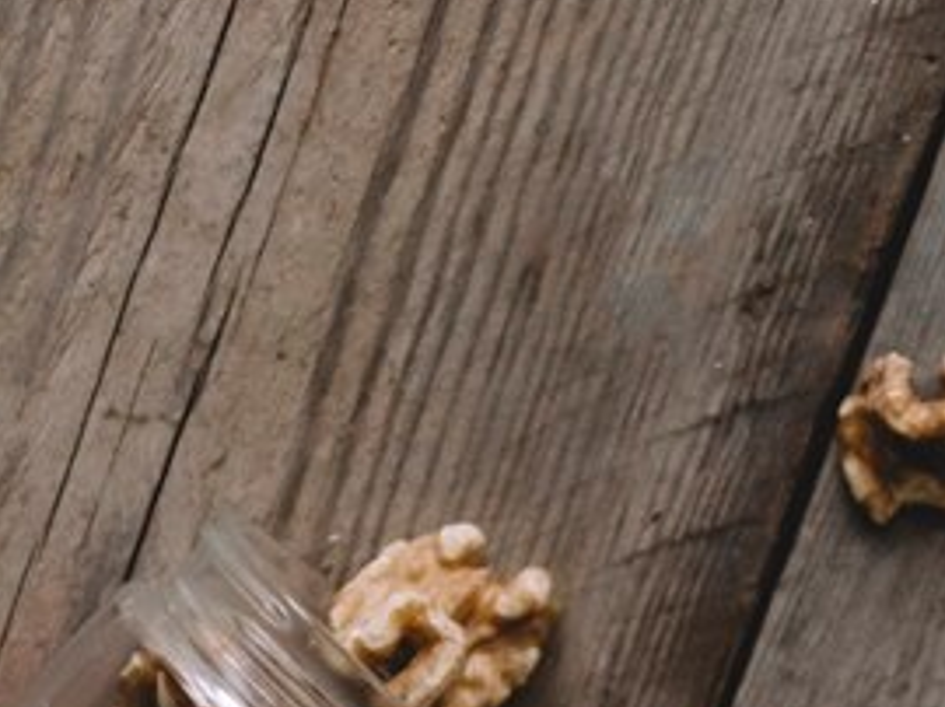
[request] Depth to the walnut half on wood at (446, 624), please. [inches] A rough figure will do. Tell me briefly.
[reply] Estimated at 21 inches.
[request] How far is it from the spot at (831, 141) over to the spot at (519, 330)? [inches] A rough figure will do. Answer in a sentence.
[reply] It's about 2 inches.
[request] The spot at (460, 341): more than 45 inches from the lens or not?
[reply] no
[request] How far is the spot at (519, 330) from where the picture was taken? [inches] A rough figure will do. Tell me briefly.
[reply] Roughly 22 inches.
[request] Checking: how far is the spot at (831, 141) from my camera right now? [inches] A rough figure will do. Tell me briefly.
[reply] 22 inches.
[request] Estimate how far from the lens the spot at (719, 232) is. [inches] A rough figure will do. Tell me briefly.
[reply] Roughly 22 inches.
